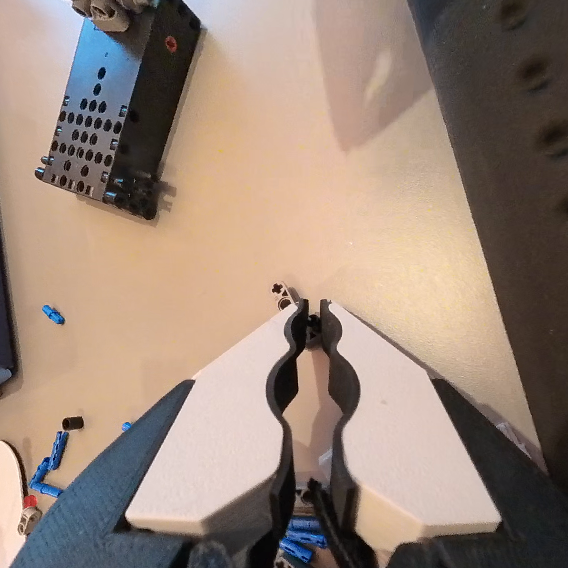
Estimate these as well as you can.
Question: distance from camera to pixel (249, 224)? Give it in meters.
Answer: 0.188

Question: What's the difference between how far pixel (251, 151) is and how far pixel (328, 559) is from the camera? Give it in meters.
Answer: 0.062

Question: Guess how far pixel (439, 23) is from the lens. Give it in meters.
Answer: 0.143

Question: Estimate depth: pixel (95, 5). Give it in meters.
Answer: 0.205

Question: Would pixel (44, 342) be farther from the viewpoint than pixel (435, 414)?
Answer: yes

Question: need distance pixel (95, 5) to pixel (44, 342)
Give it in meters.
Answer: 0.182

